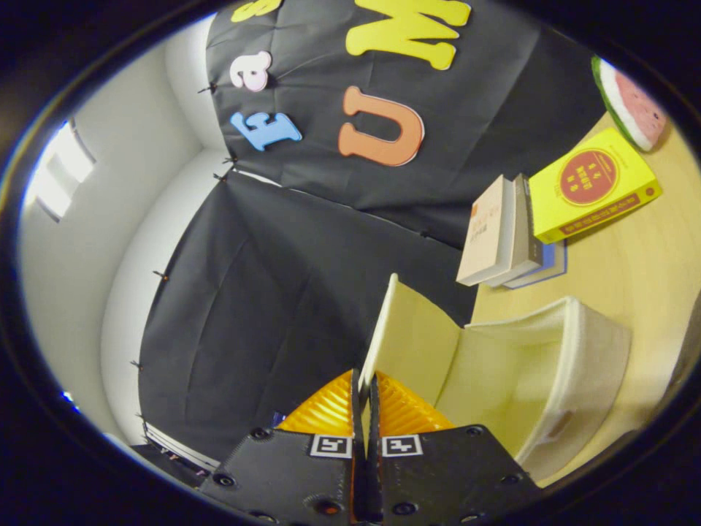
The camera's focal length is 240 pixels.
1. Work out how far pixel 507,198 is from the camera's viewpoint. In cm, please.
Depth: 43.9 cm.
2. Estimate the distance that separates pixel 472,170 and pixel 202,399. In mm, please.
It's about 1590 mm.
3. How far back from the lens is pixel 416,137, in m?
I'd say 0.650 m.
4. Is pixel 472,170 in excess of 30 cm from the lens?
yes
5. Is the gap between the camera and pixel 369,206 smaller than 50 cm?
no
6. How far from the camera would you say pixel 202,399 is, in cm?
Pixel 202,399 sits about 76.2 cm away.
